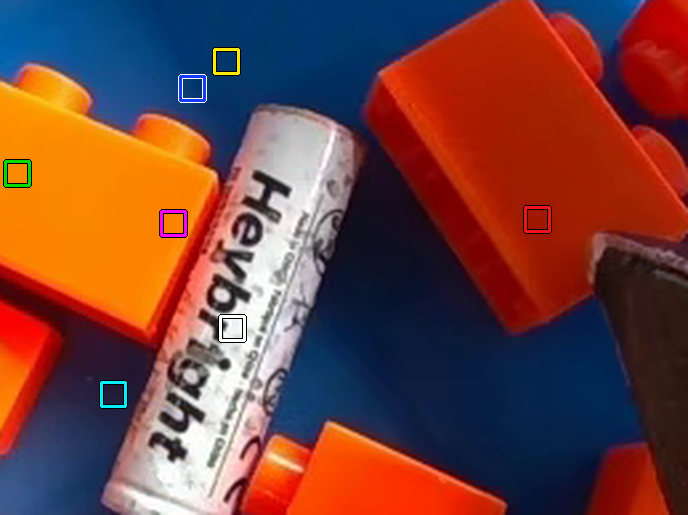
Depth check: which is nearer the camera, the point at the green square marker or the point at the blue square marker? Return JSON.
{"answer": "point at the green square marker"}
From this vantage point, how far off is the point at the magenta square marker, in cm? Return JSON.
{"answer_cm": 11.9}
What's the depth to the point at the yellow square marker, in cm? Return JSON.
{"answer_cm": 14.1}
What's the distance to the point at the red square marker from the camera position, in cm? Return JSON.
{"answer_cm": 12.4}
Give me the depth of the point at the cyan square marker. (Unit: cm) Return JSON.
{"answer_cm": 12.8}
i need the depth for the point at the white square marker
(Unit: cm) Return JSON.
{"answer_cm": 11.9}
